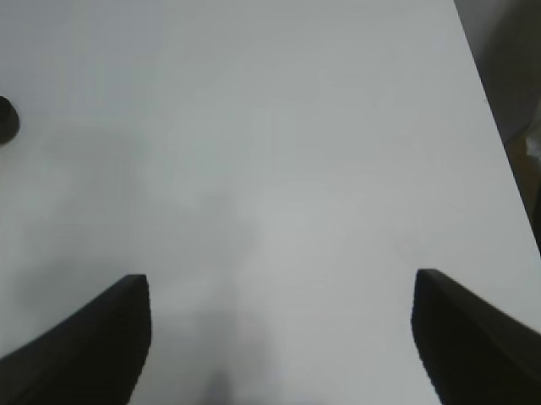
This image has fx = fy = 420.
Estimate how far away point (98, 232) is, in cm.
37.8
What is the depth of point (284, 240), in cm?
37.8
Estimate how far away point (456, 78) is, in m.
0.467
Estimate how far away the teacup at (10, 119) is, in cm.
39.8
